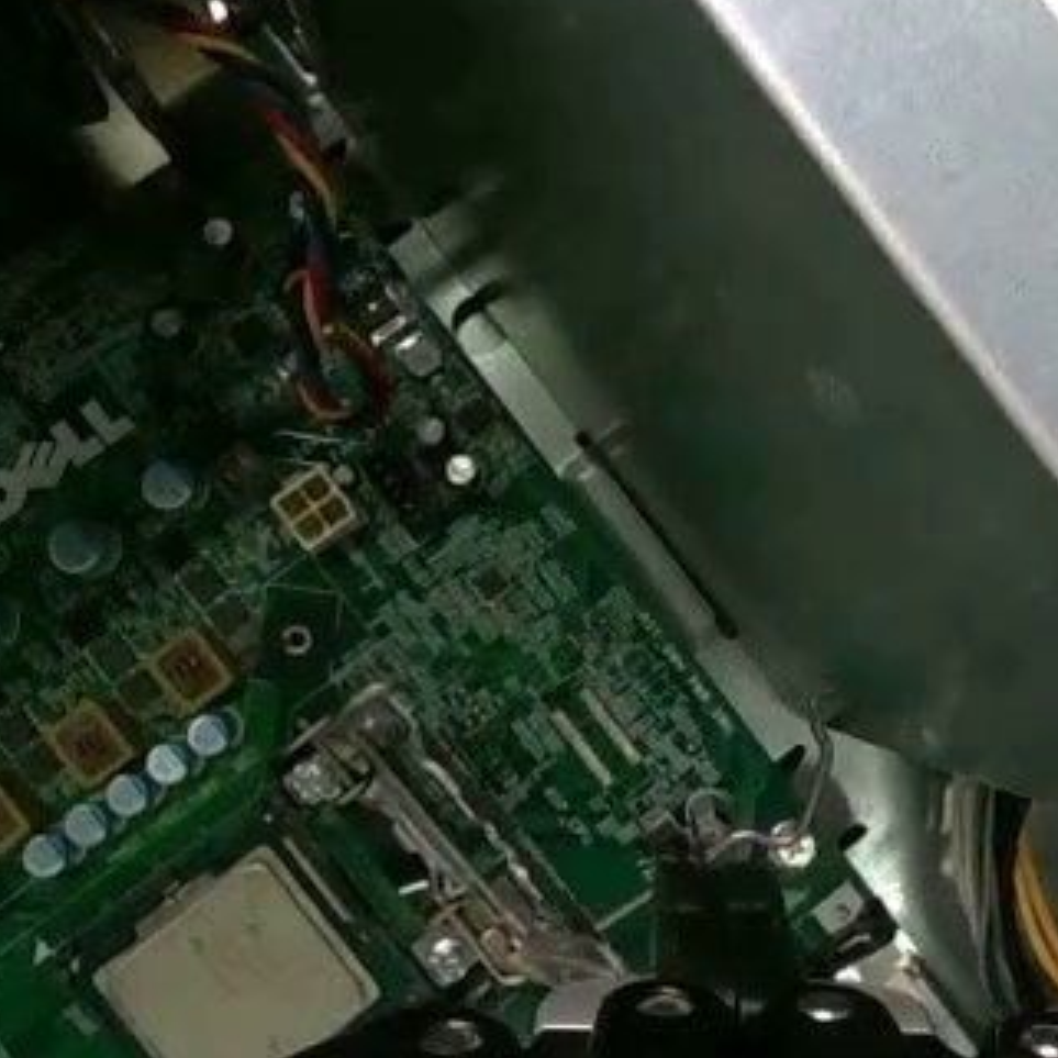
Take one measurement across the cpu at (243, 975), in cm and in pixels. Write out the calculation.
Actual size: about 3.2 cm
Opposite edges: (147, 1050), (321, 915)
Size in the image = sqrt((321 - 147)^2 + (1050 - 915)^2) = 220 px
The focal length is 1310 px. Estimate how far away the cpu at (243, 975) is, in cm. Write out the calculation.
Depth = focal length * actual size / size in the image = 1310 * 3.2 / 220 = 19.1 cm
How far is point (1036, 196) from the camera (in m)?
0.08
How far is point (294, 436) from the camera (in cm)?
21.1
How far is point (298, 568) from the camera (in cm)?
21.1
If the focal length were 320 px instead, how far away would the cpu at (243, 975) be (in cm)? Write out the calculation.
Depth = focal length * actual size / size in the image = 320 * 3.2 / 220 = 4.7 cm
